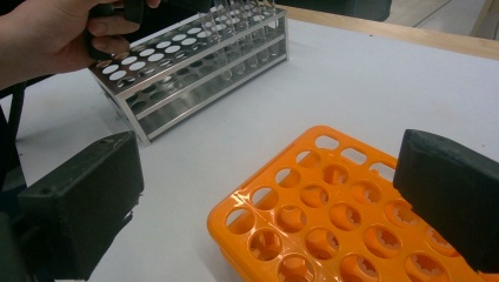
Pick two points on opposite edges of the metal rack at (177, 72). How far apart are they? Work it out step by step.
Physical size ≈ 11.1 cm
Opposite edges: (179, 27), (222, 95)
Size in the image = sqrt((222 - 179)^2 + (95 - 27)^2) = 80 px
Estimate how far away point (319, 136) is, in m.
0.203
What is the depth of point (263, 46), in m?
0.344
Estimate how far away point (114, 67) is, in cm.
29.1
